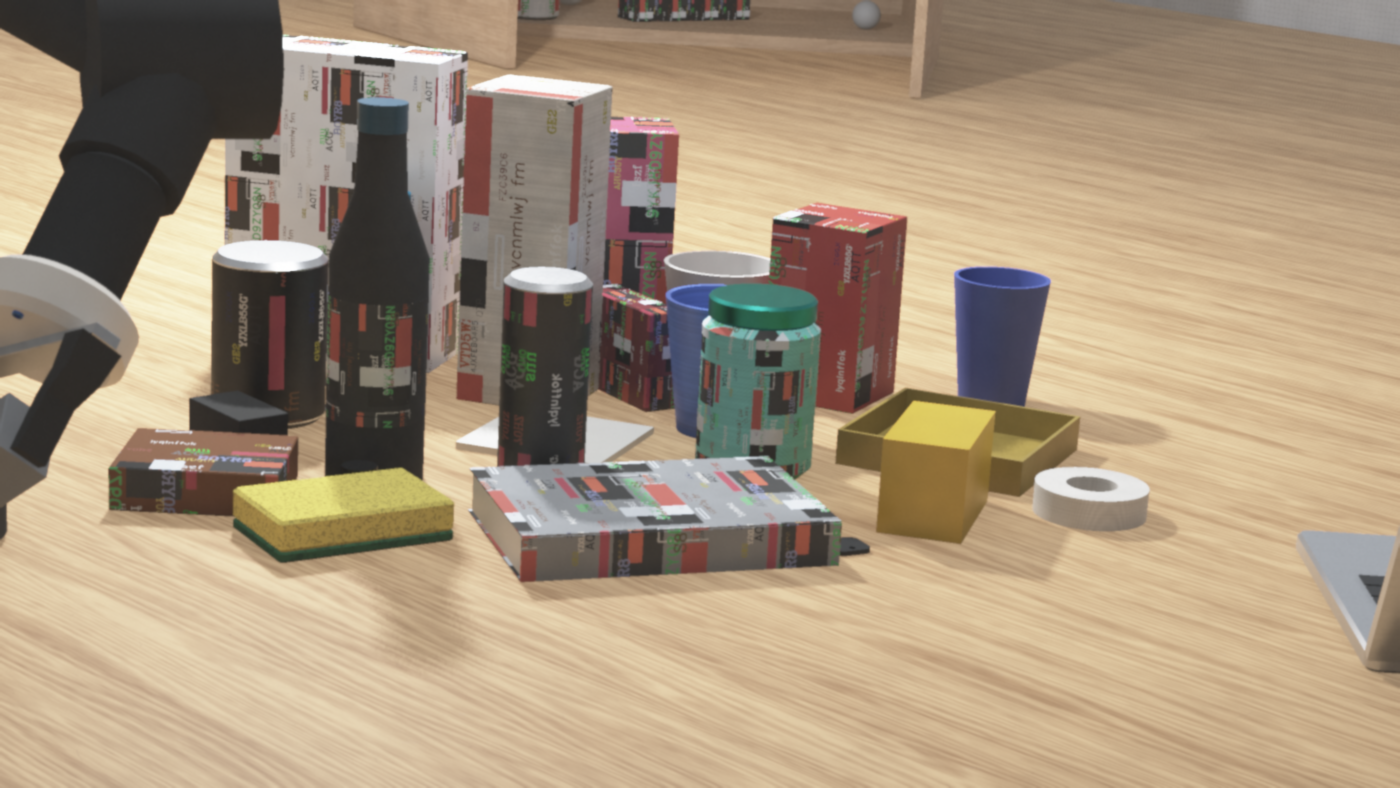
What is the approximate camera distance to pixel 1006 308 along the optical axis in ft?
5.977

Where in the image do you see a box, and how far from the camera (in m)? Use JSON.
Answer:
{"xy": [528, 207], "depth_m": 1.752}

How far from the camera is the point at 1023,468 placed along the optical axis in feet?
5.433

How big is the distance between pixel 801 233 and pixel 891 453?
29.4 centimetres

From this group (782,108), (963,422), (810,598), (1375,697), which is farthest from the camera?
(782,108)

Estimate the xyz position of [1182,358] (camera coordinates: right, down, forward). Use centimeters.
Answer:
(36.9, -2.7, 203.0)

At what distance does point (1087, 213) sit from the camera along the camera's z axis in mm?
2574

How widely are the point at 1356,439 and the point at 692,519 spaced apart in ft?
1.878

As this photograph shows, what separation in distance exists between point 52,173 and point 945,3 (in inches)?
79.86

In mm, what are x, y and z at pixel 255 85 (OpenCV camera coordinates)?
(-199, -138, 1191)

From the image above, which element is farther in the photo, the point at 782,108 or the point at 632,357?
the point at 782,108

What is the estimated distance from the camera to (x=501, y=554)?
1.493m

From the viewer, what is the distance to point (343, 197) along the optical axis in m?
1.848

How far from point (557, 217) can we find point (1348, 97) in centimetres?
195.1

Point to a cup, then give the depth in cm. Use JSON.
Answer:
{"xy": [997, 331], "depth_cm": 182.8}

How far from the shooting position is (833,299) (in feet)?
5.942

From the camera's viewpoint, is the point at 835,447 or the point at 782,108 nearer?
the point at 835,447

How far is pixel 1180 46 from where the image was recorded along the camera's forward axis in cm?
384.6

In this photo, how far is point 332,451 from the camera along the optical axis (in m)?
1.600
